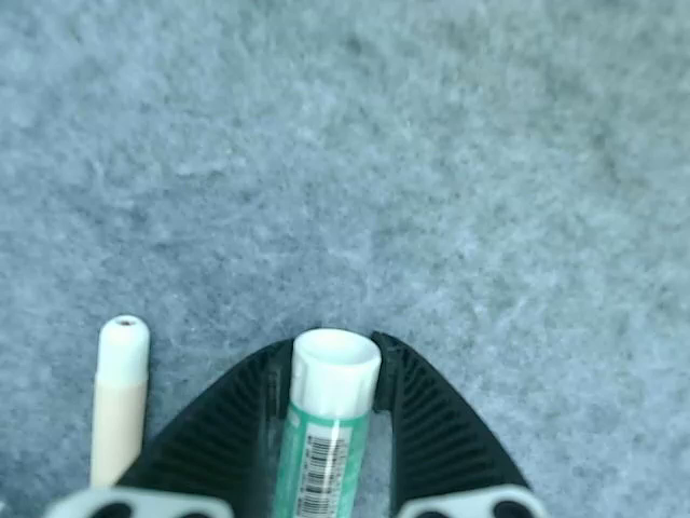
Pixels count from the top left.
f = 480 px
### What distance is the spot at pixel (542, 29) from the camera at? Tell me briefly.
0.103 m or so.

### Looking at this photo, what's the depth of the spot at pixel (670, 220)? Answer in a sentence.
It's 0.115 m away.

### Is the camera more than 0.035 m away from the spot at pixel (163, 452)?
Yes

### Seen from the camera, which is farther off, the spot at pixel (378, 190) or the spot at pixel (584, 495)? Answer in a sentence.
The more distant is the spot at pixel (584, 495).

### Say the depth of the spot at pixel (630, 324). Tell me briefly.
0.124 m from the camera.

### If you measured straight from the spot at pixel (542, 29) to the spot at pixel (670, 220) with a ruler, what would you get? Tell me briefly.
Just about 0.054 m.

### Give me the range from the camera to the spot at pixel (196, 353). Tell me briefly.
About 0.129 m from the camera.

